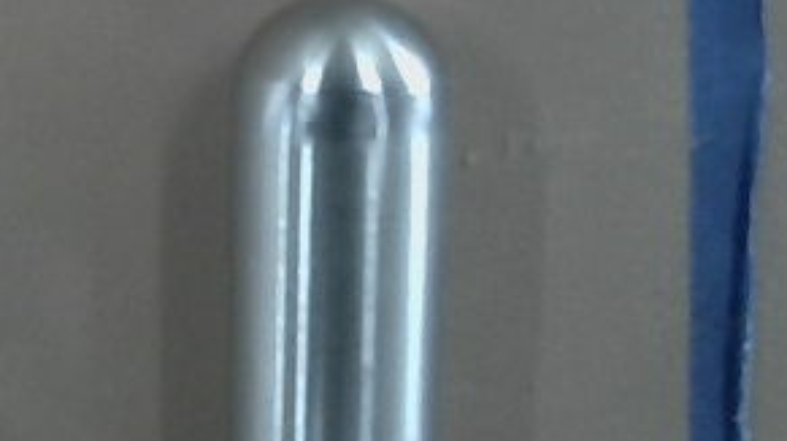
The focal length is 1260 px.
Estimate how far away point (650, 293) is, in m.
0.163
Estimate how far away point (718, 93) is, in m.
0.157
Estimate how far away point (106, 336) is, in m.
0.161
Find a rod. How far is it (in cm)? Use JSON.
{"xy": [339, 309], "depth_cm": 15.2}
